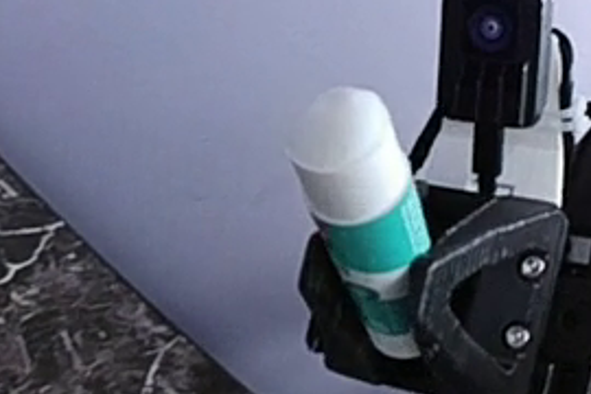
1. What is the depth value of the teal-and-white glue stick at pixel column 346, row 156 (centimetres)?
14.0 centimetres.
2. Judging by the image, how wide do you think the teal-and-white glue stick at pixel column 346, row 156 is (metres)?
0.020 metres.
